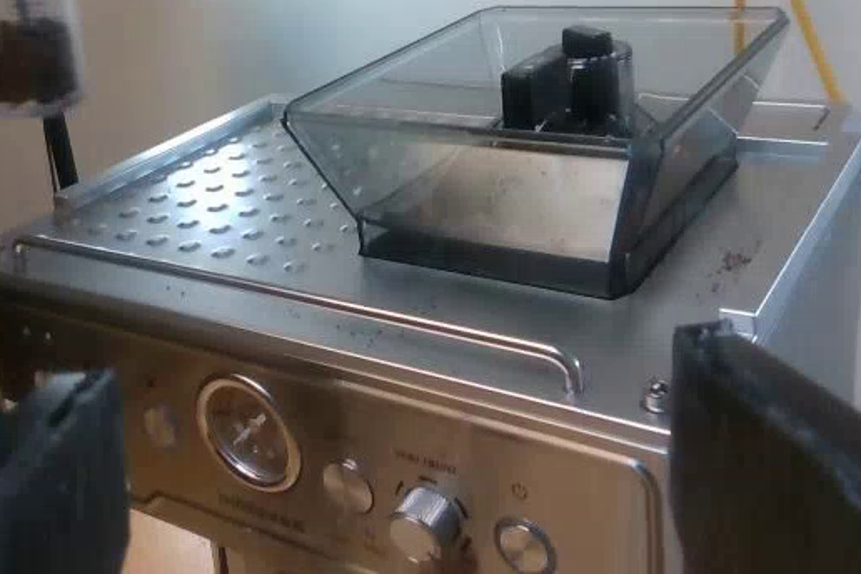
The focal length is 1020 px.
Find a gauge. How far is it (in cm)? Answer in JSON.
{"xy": [242, 427], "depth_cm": 34.6}
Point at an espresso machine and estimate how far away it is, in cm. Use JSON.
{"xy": [384, 299], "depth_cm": 33.3}
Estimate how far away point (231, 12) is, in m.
1.434
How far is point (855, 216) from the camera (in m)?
0.426
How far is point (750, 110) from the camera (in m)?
0.446
